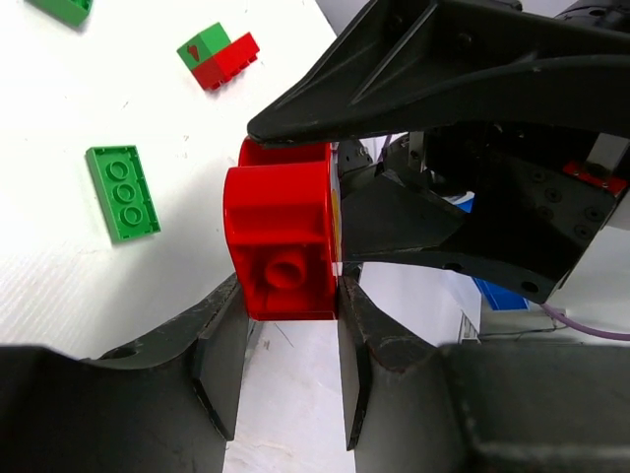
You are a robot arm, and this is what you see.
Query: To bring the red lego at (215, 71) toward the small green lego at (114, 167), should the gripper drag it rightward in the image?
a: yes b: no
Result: b
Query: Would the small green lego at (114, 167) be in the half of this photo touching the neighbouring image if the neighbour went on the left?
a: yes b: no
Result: a
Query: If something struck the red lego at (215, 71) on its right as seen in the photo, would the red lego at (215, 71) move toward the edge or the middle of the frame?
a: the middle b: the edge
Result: b
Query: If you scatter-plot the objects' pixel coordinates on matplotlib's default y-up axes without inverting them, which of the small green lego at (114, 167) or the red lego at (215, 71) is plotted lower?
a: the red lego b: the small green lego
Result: a
